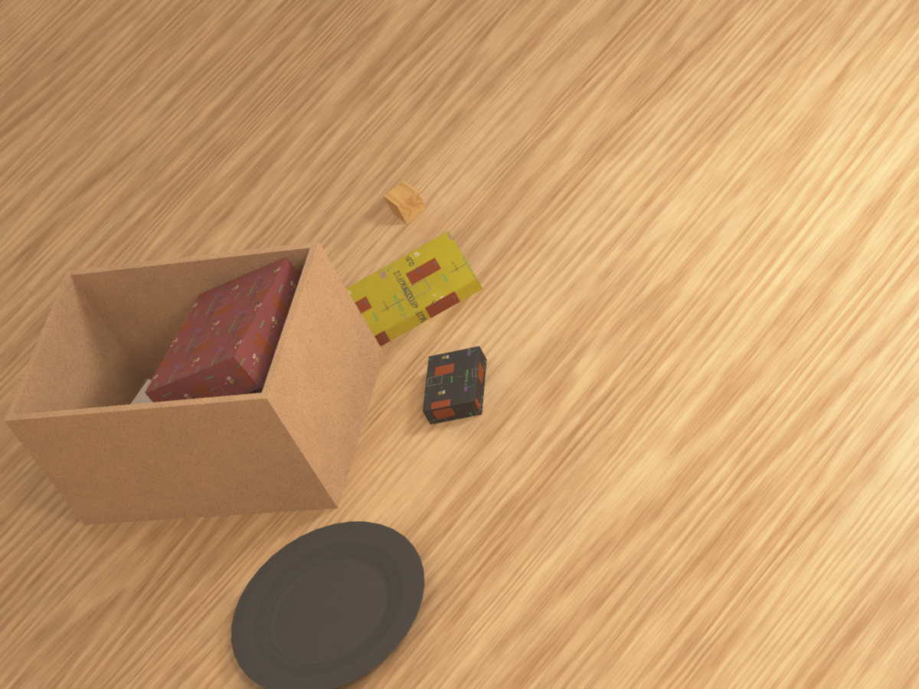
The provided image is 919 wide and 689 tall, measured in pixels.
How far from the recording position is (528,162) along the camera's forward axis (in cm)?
339.2

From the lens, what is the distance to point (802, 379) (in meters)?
2.934

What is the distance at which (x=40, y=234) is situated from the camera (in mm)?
3702

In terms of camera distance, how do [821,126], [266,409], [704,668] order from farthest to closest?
[821,126] > [266,409] > [704,668]

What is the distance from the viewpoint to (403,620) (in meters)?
2.894

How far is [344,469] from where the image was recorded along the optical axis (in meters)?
3.103

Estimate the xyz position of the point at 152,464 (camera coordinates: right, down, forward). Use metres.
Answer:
(-0.391, 0.153, 3.089)

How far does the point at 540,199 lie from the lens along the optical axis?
333.1 centimetres

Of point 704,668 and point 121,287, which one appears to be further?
point 121,287

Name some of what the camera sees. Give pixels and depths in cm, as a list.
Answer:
- box (228, 337): 301.9 cm
- book (414, 288): 327.1 cm

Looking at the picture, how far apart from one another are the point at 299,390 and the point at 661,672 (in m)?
0.602

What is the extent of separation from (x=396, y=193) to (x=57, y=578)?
0.712 meters

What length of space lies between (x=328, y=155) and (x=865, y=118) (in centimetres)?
81.7

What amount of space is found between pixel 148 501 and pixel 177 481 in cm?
7.3

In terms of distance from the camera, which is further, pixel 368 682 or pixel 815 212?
pixel 815 212

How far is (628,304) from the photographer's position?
313.0cm

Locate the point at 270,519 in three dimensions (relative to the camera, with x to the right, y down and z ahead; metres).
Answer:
(-0.242, 0.224, 3.109)

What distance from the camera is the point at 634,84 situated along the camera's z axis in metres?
3.420
